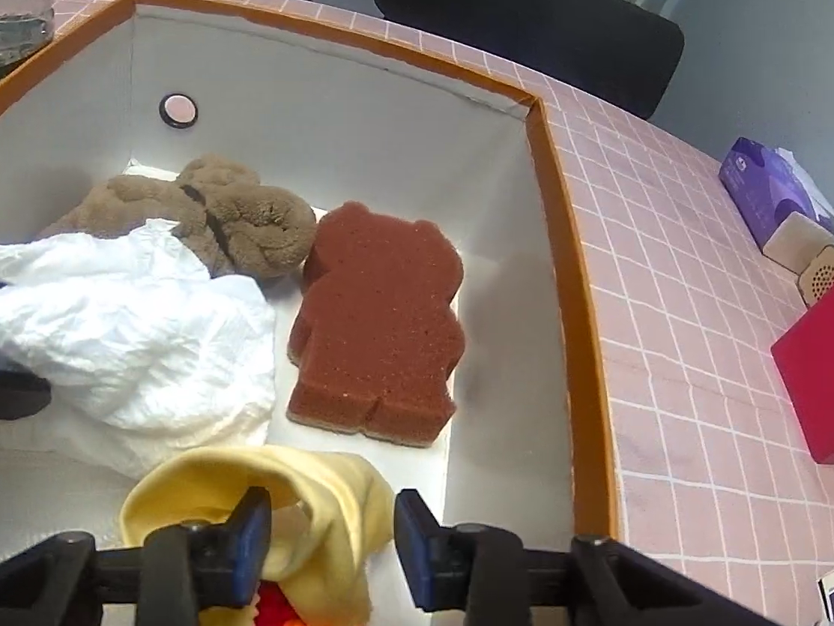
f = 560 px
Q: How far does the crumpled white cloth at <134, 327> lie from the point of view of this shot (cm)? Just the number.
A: 13.8
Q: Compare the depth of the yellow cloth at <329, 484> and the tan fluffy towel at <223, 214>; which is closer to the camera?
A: yellow cloth
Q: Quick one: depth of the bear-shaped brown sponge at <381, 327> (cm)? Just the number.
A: 24.1
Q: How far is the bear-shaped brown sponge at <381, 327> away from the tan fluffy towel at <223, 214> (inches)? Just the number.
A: 3.4
